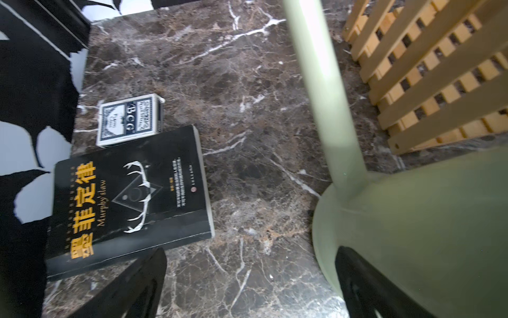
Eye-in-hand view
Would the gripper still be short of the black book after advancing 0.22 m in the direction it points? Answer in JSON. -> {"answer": false}
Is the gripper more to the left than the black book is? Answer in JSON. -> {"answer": false}
